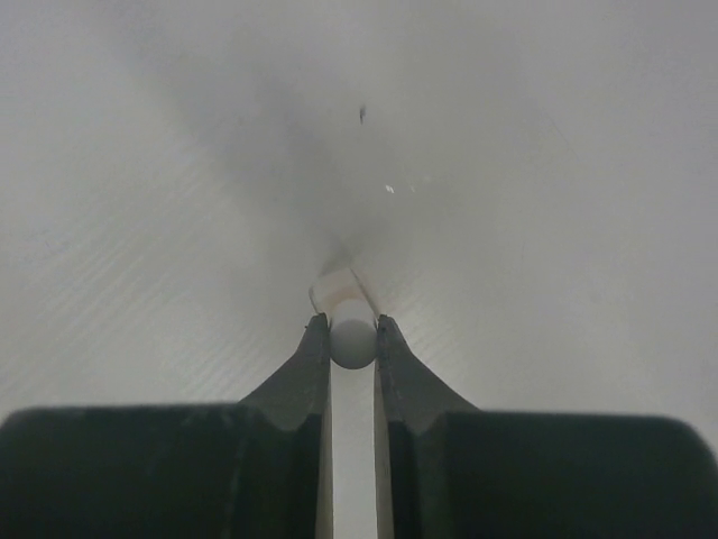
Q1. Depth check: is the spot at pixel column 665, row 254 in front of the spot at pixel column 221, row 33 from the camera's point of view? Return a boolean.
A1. False

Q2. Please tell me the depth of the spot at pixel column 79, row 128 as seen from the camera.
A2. Estimated at 6.9 inches.

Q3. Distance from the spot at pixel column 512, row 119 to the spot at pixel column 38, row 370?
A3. Around 9.0 inches, point to point.

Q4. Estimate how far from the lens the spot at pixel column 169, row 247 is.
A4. It's roughly 7.2 inches from the lens.

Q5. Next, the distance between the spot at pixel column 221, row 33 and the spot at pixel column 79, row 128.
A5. 2.7 inches or so.

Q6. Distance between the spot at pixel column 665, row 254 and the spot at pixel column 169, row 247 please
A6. That's roughly 8.8 inches.

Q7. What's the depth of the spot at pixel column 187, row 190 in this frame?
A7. Estimated at 7.1 inches.

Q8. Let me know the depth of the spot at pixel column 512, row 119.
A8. It's 7.5 inches away.

